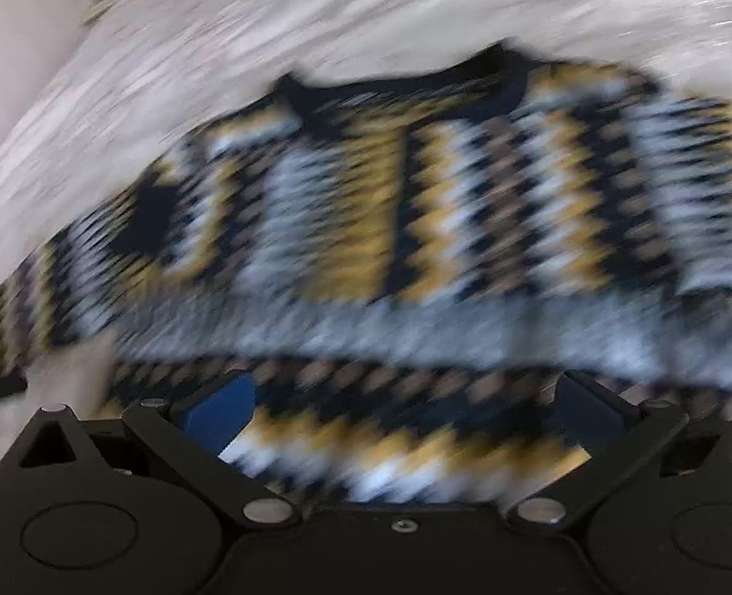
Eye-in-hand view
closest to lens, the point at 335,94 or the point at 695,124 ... The point at 695,124.
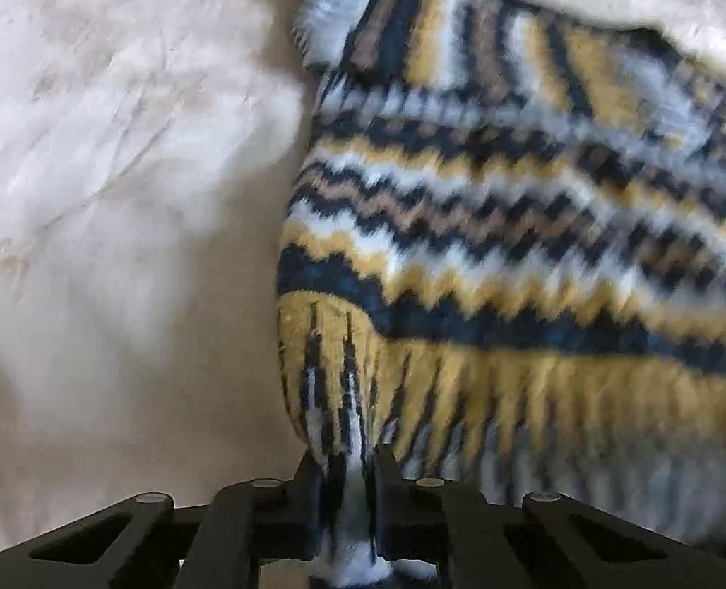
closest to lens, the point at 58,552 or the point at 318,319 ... The point at 58,552.
